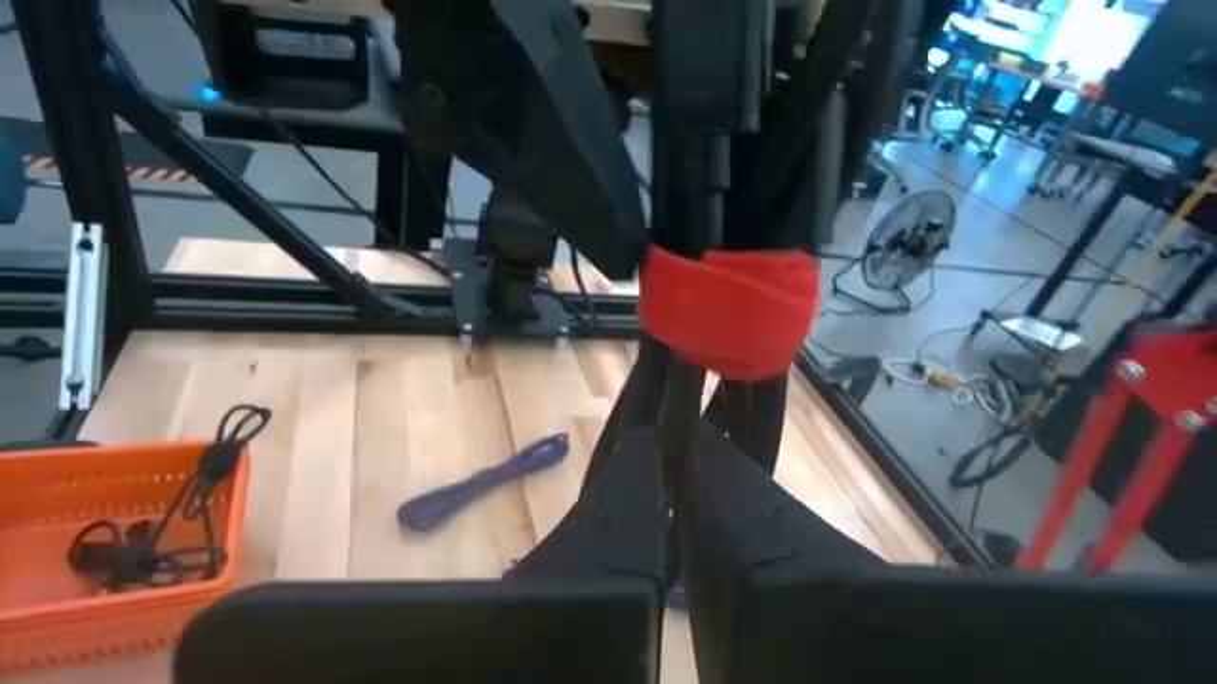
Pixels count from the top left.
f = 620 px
(1) Ignore everything else; how wide is the red strap located at [729, 303]?
A: 2.9 cm B: 5.4 cm
Solution: A
(2) I'd like to know which is nearer the camera: the orange bin located at [69, 624] or the red strap located at [729, 303].
A: the red strap B: the orange bin
Solution: A
